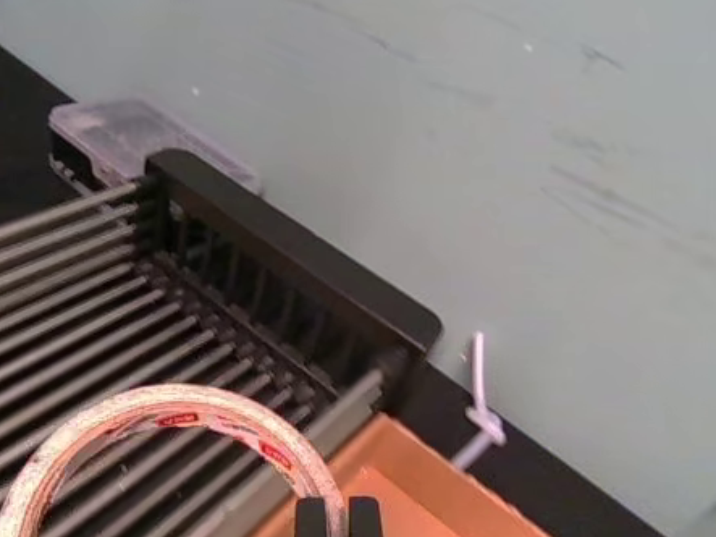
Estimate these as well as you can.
I'd like the distance from the camera to the point at (243,251).
Answer: The z-distance from the camera to the point at (243,251) is 0.375m.
How far into the scene is the point at (448,18), counting from the camera?
Answer: In this image, the depth of the point at (448,18) is roughly 0.372m.
Let me know the depth of the point at (172,363).
Answer: Measured from the camera, the point at (172,363) is 0.368m away.
In this picture, how far from the camera is the point at (2,311)?
Answer: The estimated depth of the point at (2,311) from the camera is 0.353m.
